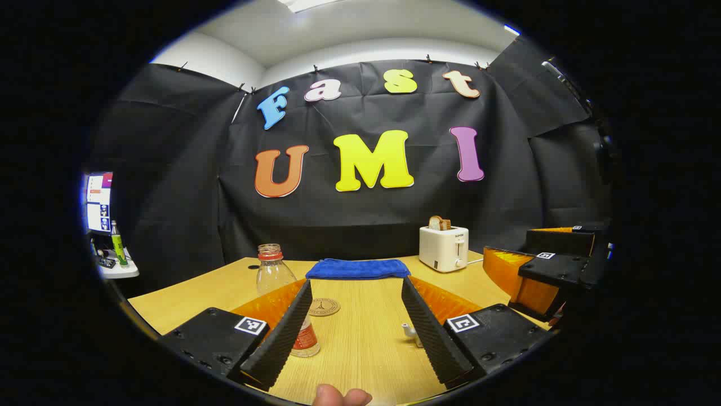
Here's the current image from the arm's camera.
Find a coaster. Give the pixel, then the depth in cm.

(323, 306), 34.3 cm

What's the distance from my viewpoint to the spot at (443, 174) in cm? Digits only.

70.3

i need the depth for the spot at (355, 160)
Report lengths in cm. Digits only.

73.6

